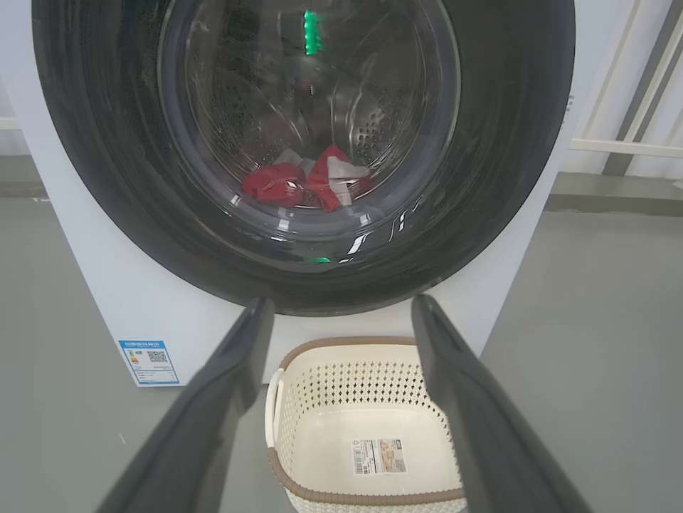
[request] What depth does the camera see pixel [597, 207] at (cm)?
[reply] 126.9 cm.
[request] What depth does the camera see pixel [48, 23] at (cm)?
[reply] 26.0 cm.
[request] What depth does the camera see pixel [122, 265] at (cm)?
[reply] 44.8 cm.
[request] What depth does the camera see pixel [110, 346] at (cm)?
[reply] 66.9 cm.
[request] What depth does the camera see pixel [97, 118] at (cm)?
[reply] 32.0 cm.
